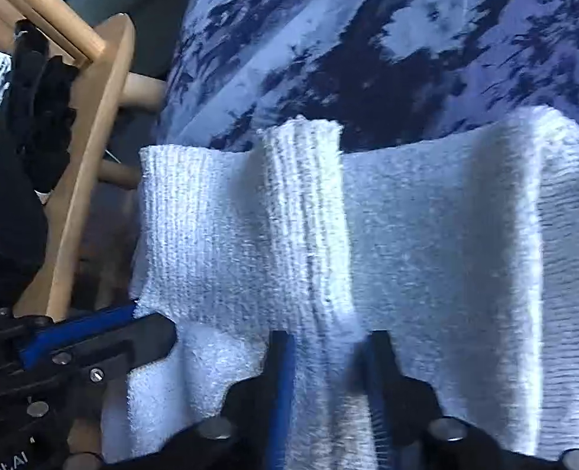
Question: Tell me how far into the scene the spot at pixel (488, 178) sits, measured from the camera.
A. 0.298 m
B. 0.203 m
C. 0.138 m
D. 0.094 m
Answer: D

Question: What's the distance from my viewpoint to the spot at pixel (277, 97)?
A. 0.206 m
B. 0.033 m
C. 0.060 m
D. 0.111 m
Answer: A

Question: Can you tell if the spot at pixel (69, 282) is closer to the camera than the spot at pixel (440, 441)?
A. No
B. Yes
Answer: A

